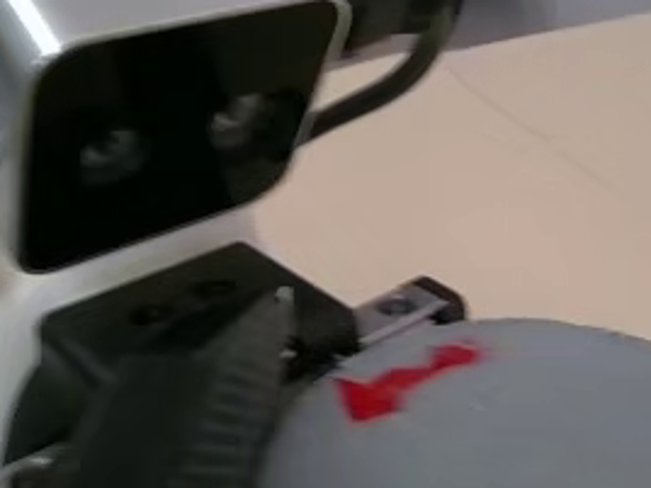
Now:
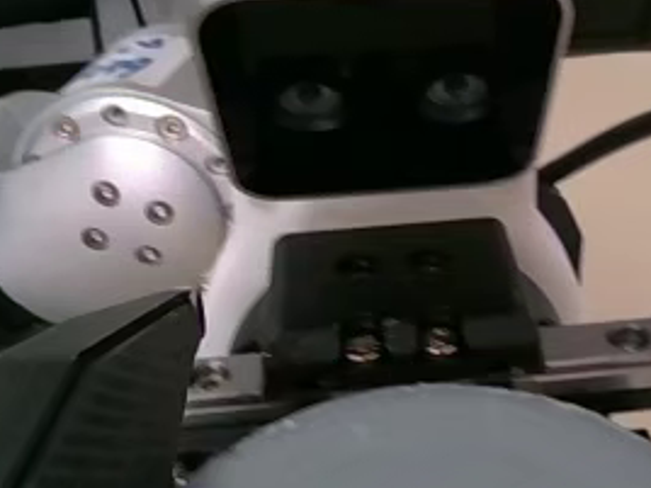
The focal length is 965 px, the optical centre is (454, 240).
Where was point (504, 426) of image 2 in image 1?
moved
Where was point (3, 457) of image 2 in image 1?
on the gripper
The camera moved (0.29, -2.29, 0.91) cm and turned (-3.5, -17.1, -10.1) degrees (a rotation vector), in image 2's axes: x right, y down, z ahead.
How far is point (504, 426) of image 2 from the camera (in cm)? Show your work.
Same point in image 1: it moved, so can't triangulate
Depth by eye ≈ 8.2 cm
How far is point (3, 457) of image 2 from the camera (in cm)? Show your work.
Same point in image 1: it moves with the camera, so can't triangulate
Depth by eye ≈ 6.3 cm
